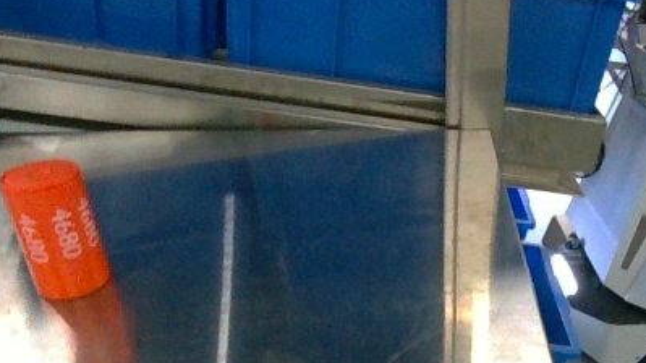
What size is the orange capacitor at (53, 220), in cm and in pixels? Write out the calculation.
Real size ≈ 9.1 cm
Edges: (34, 163), (78, 295)
Apparent size = √((78 − 34)² + (295 − 163)²) = 139 px
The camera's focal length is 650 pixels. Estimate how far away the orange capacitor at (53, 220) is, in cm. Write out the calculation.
Distance from the camera = focal length × real size / apparent size = 650 × 9.1 / 139 = 42.6 cm
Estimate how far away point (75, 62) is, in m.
0.744
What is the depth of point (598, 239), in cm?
165.3
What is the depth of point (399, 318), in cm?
42.4
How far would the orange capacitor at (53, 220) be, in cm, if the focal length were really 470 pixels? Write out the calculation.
Distance from the camera = focal length × real size / apparent size = 470 × 9.1 / 139 = 30.8 cm
